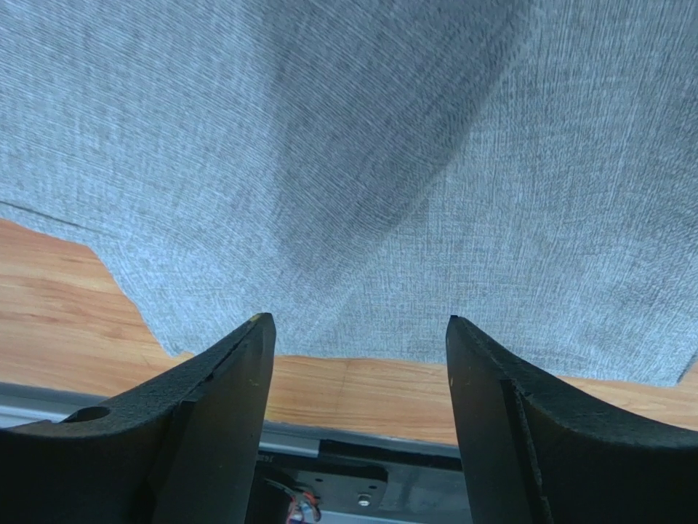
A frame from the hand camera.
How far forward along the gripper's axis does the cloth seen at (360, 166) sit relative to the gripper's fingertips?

4.5 centimeters

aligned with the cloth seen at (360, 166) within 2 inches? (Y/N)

Y

